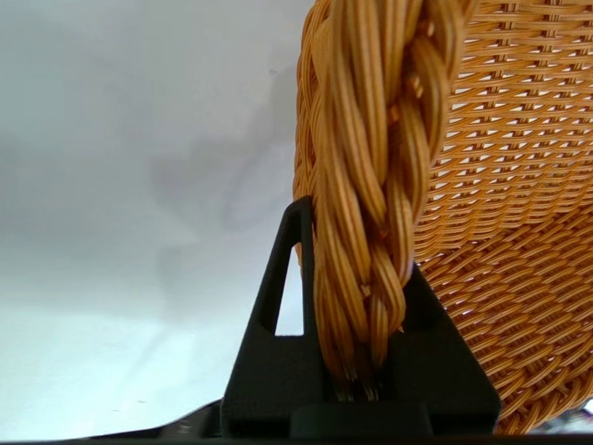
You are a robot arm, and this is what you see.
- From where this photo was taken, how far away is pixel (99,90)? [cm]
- Maybe 17.6 cm.
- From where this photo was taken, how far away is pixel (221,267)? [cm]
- Maybe 26.7 cm.
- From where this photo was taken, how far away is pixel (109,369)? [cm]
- Maybe 24.8 cm.
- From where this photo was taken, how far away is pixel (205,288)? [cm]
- Maybe 26.7 cm.
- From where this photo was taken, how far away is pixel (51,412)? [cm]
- Maybe 23.6 cm.
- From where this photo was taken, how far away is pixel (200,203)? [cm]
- Maybe 23.5 cm.
